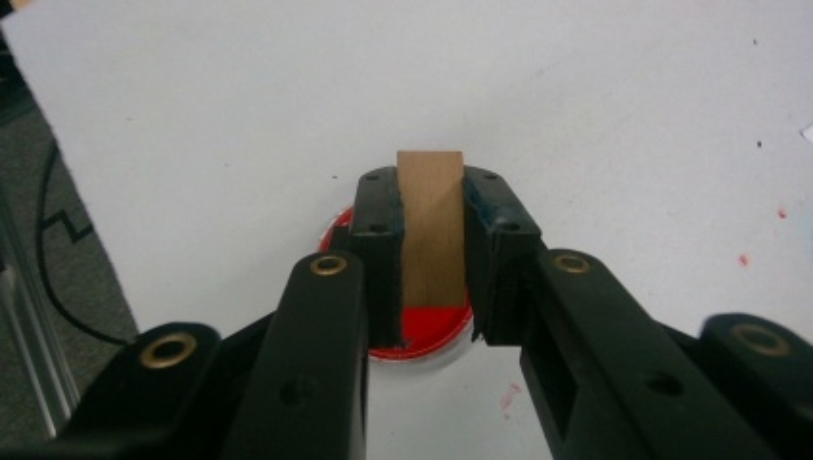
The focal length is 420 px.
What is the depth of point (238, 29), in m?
0.246
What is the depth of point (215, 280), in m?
0.209
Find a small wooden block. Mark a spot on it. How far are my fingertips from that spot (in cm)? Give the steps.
Where the fingertips would meet: pixel (425, 212), depth: about 10.8 cm
Small wooden block: pixel (430, 169), depth: about 10.2 cm
Ahead = object depth - fingertip depth = 10.2 - 10.8 = -0.6 cm
Right of the fingertips: about 0.1 cm
Down from the fingertips: about -1.0 cm
Total distance = sqrt(ahead^2 + right^2 + down^2) = sqrt((-0.6)^2 + 0.1^2 + (-1.0)^2) = 1.2 cm
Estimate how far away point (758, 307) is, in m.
0.181
